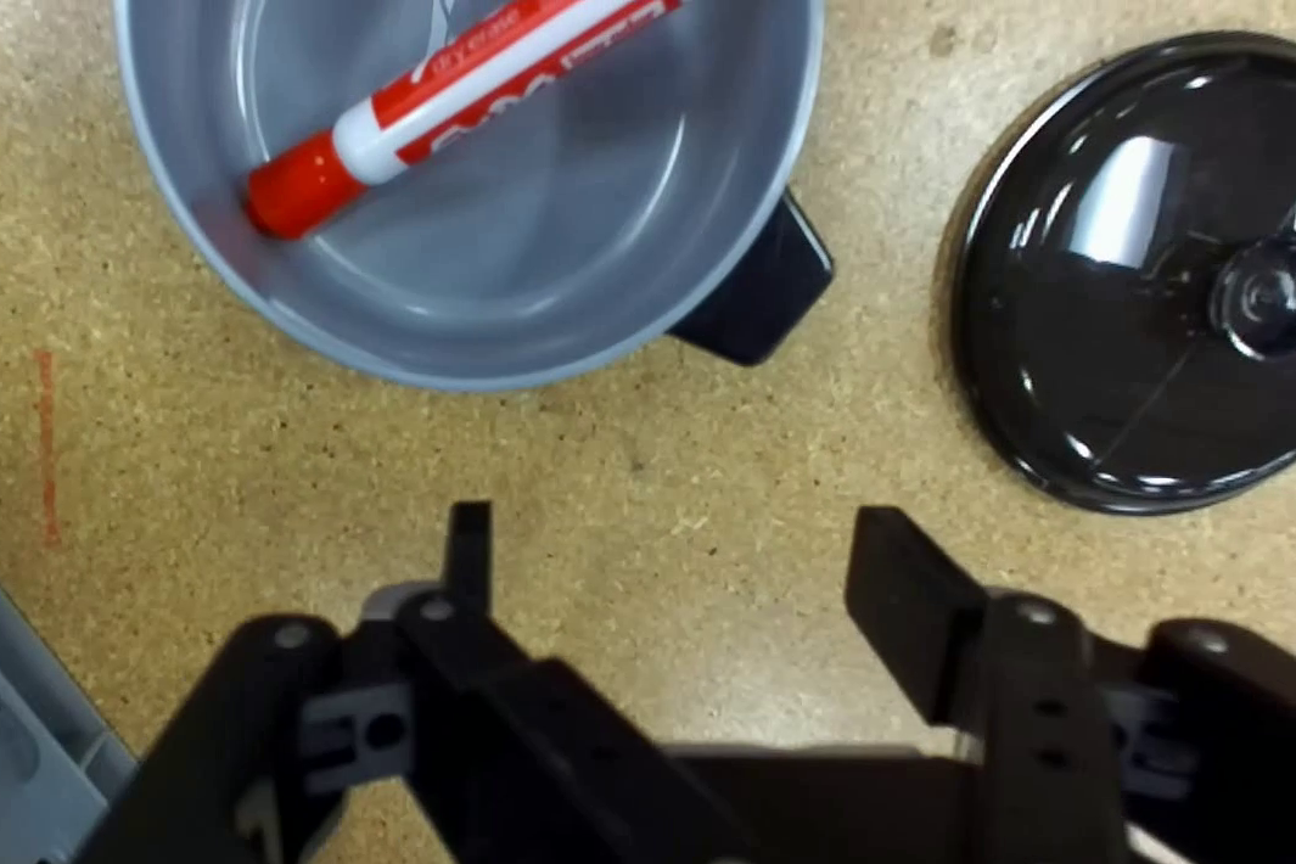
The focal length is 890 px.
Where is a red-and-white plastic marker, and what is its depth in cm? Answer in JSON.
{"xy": [463, 106], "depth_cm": 18.0}
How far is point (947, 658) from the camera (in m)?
0.132
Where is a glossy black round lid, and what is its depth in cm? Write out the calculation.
Position in the image: (1103, 327)
Endpoints: (1118, 56), (1118, 514)
Span in pixels = 514 - 56 = 458 px
True span ~ 11.5 cm
Distance from the camera = focal length * true span / span in pixels = 890 * 11.5 / 458 = 22.3 cm
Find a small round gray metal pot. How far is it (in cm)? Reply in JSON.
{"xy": [517, 251], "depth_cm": 22.0}
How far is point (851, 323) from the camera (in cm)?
23.2
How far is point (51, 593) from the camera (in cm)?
24.3
